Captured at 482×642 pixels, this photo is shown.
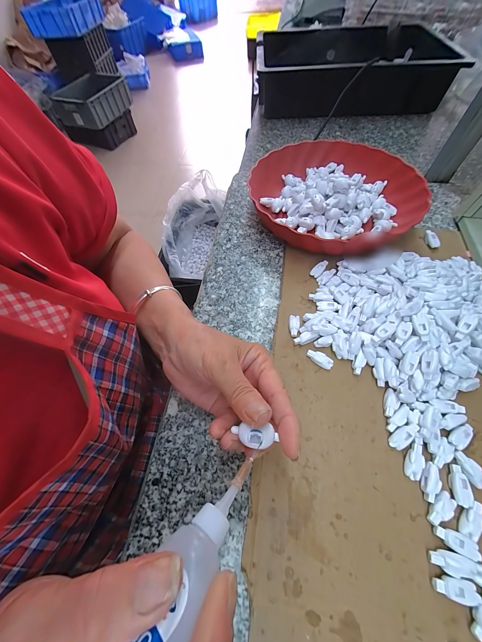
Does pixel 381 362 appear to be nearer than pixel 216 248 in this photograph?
Yes

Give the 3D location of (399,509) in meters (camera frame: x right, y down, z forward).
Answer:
(0.132, 0.157, 0.197)

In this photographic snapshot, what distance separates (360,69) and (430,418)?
68.6 centimetres

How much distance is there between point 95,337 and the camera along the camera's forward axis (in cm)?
17.4

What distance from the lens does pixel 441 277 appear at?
283 millimetres

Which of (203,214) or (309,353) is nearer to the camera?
(309,353)

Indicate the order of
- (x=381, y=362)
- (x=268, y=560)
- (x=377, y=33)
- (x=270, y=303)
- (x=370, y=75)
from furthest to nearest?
(x=377, y=33) > (x=370, y=75) > (x=270, y=303) > (x=381, y=362) > (x=268, y=560)

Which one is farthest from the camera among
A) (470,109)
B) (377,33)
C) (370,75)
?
(377,33)

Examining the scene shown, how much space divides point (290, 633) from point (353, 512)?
0.09m

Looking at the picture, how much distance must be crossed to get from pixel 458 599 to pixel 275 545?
0.13m

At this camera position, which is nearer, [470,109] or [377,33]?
[470,109]

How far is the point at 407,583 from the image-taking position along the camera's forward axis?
0.18 m

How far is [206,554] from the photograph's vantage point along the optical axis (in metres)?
0.10

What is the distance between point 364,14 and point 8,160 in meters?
1.17

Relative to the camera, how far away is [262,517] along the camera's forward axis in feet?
0.65

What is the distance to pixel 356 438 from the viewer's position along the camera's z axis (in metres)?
0.22

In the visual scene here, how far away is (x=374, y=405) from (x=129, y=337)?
0.24 meters

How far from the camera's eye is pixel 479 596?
167mm

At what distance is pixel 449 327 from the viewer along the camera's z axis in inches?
9.49

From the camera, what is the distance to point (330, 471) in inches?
8.30

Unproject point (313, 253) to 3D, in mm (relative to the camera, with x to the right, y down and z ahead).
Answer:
(100, -93, 326)

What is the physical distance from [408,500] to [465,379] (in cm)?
12.8

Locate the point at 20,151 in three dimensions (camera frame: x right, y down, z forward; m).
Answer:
(-0.138, -0.106, 0.148)
